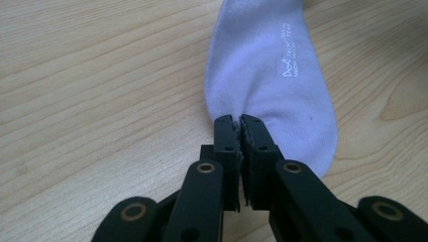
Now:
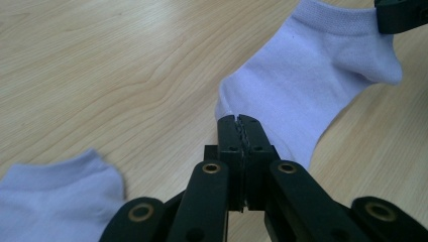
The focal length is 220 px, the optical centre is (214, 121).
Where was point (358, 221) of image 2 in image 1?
on the gripper
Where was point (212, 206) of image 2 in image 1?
on the gripper
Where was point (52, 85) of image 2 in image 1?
out of view
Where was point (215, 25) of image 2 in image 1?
out of view
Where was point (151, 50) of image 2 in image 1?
out of view
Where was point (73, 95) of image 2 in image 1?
out of view
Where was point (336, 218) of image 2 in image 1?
on the gripper
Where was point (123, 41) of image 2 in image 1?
out of view
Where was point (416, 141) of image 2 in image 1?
out of view
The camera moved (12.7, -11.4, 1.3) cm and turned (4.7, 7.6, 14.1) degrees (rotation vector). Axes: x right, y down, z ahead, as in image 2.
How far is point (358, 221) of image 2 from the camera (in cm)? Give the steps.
Same point in image 1: it moves with the camera, so can't triangulate
Estimated depth ~ 5.6 cm
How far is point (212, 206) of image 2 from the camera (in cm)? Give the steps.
Same point in image 1: it moves with the camera, so can't triangulate
Estimated depth ~ 5.7 cm
